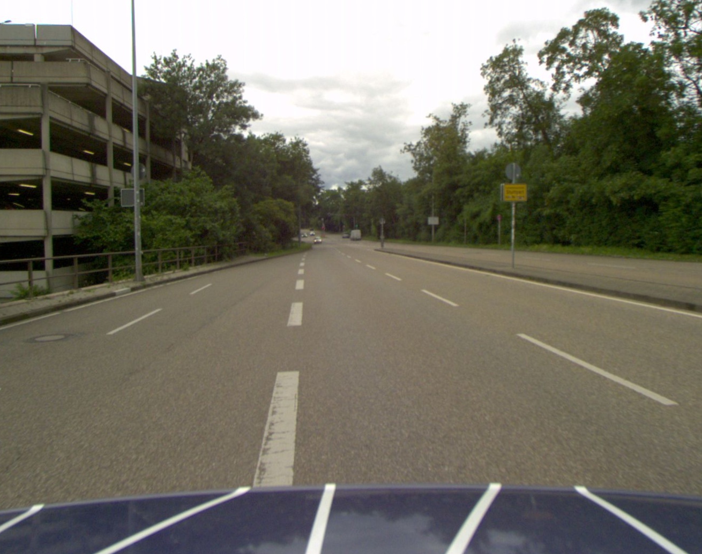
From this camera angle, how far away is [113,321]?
1037 centimetres

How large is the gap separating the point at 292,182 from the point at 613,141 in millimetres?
33434

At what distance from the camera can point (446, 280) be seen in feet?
53.4

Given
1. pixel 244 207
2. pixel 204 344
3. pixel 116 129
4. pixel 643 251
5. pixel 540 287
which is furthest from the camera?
pixel 244 207

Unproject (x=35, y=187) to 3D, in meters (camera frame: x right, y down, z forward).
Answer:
(-17.57, -5.02, 26.07)

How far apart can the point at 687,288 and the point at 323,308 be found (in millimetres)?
8805

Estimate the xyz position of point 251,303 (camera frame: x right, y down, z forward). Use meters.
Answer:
(-2.59, 0.66, 12.49)

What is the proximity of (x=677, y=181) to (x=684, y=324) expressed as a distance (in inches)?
671

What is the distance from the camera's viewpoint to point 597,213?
93.7ft

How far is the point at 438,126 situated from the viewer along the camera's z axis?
2326 inches

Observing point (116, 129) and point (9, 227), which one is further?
point (116, 129)

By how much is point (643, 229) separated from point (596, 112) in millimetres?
6299

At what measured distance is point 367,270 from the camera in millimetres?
21641

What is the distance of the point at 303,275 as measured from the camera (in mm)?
20129

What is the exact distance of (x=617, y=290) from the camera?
11.3 metres

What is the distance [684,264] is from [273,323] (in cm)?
1723

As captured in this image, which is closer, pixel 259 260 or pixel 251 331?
pixel 251 331

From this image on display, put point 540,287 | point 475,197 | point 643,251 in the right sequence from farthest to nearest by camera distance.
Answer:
point 475,197, point 643,251, point 540,287

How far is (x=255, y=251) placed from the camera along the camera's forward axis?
42.5m

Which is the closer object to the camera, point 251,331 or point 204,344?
point 204,344

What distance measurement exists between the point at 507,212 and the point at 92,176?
30063mm

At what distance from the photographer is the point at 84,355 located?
7.38 m

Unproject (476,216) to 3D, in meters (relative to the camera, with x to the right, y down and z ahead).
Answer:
(11.58, -5.73, 45.60)
